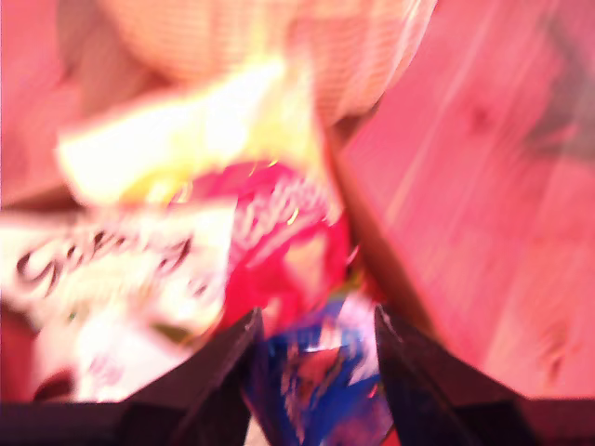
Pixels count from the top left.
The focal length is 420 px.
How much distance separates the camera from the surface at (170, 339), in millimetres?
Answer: roughly 173 mm
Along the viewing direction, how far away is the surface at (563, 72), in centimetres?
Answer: roughly 33.8 cm
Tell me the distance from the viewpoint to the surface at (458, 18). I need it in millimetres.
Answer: roughly 338 mm
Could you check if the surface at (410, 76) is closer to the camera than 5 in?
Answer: no
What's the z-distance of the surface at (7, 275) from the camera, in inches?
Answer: roughly 6.6 in
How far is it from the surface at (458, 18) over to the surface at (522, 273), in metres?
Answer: roughly 0.208 m
